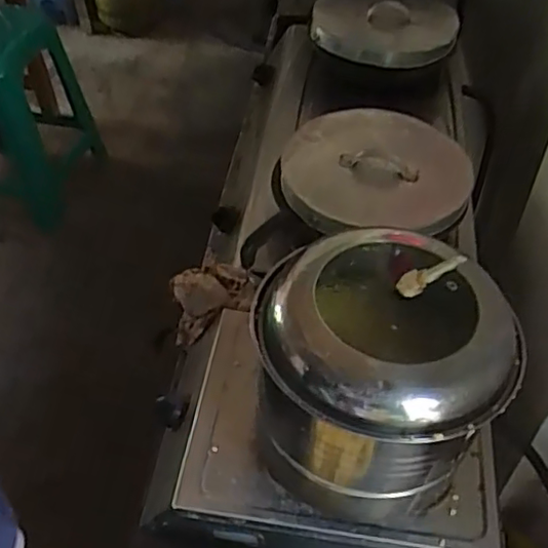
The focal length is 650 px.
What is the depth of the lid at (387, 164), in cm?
87.5
